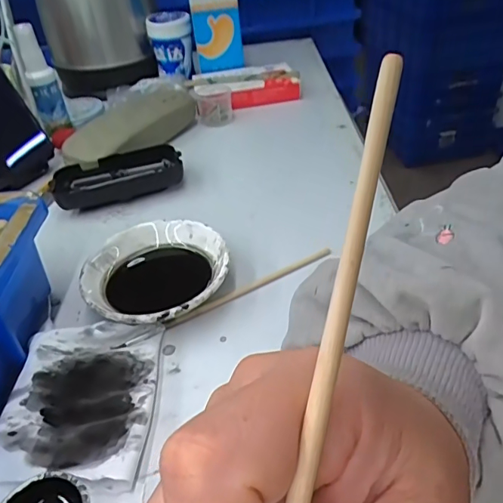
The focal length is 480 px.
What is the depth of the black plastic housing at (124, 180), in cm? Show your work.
Edges: (51, 191), (182, 165)
Physical span ~ 12.0 cm
Span in the image = sqrt((182 - 51)**2 + (191 - 165)**2) = 134 px
Distance = focal length * physical span / span in the image = 480 * 12.0 / 134 = 43.0 cm
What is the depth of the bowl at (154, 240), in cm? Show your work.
Edges: (84, 300), (225, 243)
Physical span ~ 10.1 cm
Span in the image = sqrt((225 - 84)**2 + (300 - 243)**2) = 152 px
Distance = focal length * physical span / span in the image = 480 * 10.1 / 152 = 31.9 cm
